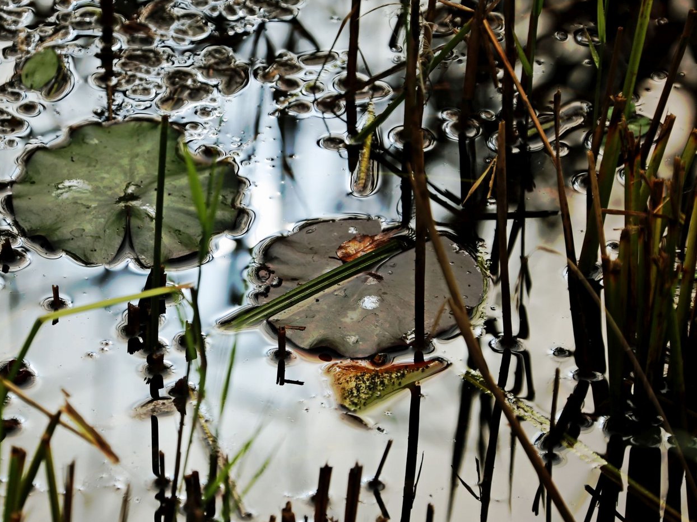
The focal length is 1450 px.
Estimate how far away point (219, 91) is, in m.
1.44
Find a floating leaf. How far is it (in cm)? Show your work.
Location: (358, 295)
Edge pixels: (253, 280), (482, 296)
Size in pixels = √((482 − 253)² + (296 − 280)²) = 230 px
Real size ≈ 19.2 cm
Distance from the camera = focal length × real size / size in pixels = 1450 × 19.2 / 230 = 121.0 cm
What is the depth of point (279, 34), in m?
1.51
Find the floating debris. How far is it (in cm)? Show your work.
Location: (376, 380)
Edge pixels: (331, 388), (450, 364)
Size in pixels = √((450 − 331)² + (388 − 364)²) = 121 px
Real size ≈ 9.6 cm
Distance from the camera = focal length × real size / size in pixels = 1450 × 9.6 / 121 = 115.0 cm
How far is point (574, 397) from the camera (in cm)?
114.2
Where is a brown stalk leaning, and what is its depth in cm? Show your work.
Location: (561, 198)
Edge pixels: (484, 19), (588, 370)
Size in pixels = √((588 − 484)² + (370 − 19)²) = 366 px
Real size ≈ 28.8 cm
Distance from the camera = focal length × real size / size in pixels = 1450 × 28.8 / 366 = 114.1 cm
